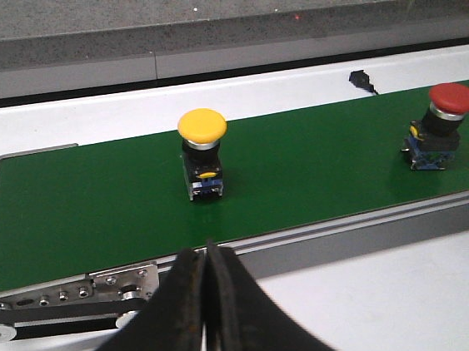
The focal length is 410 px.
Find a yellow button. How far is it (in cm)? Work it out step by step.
Pixel: (203, 125)
Opposite edges: (177, 126), (226, 126)
Size in pixels = 226 - 177 = 49 px
True size ≈ 3.6 cm
Depth = focal length · true size / size in pixels = 410 · 3.6 / 49 = 30.1 cm
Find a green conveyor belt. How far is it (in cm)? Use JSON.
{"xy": [96, 207], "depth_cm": 35.6}
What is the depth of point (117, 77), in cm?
57.9
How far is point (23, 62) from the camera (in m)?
0.53
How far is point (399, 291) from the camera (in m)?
0.37
